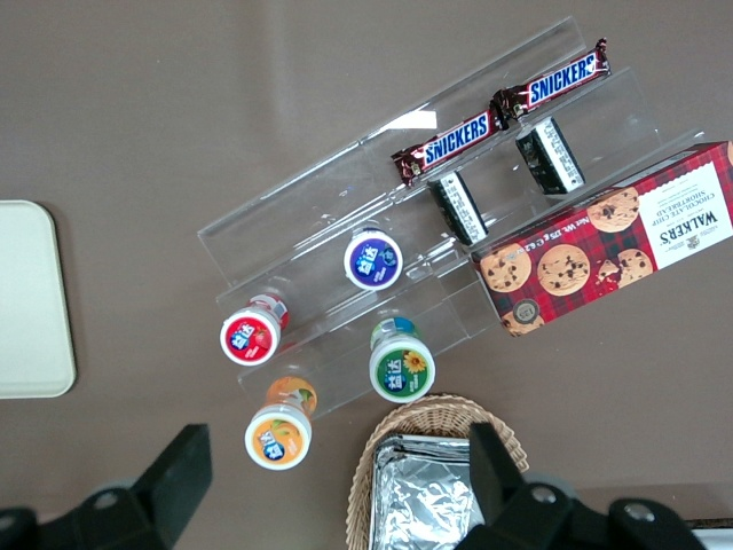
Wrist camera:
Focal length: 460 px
How far does the surface at (448, 425) lie from the point of view of this shot? Reply in plain English. Its depth is about 60.3 centimetres.
What is the direct line distance between the surface at (448, 425) and the surface at (168, 283)? Reply in plain English. It comes to 40.5 centimetres.
Where along the depth axis is the surface at (148, 369), counting from the camera? Reply in plain English. The camera is 59.6 centimetres from the surface at (148, 369).
Is it the surface at (263, 449) or the surface at (168, 283) that's closer to the camera? Reply in plain English. The nearer one is the surface at (263, 449).
Looking at this photo, what's the depth of the surface at (371, 180)? Reply in plain English. Somewhere near 55.2 centimetres.
the depth at the surface at (249, 114)? Reply in plain English. It's about 54.2 centimetres away.
Depth to the surface at (536, 293), please. Reply in plain English. That's 40.3 centimetres.
How far apart, point to point, are the surface at (263, 449) and the surface at (148, 369)? Reply in plain English. 28.4 centimetres or so.
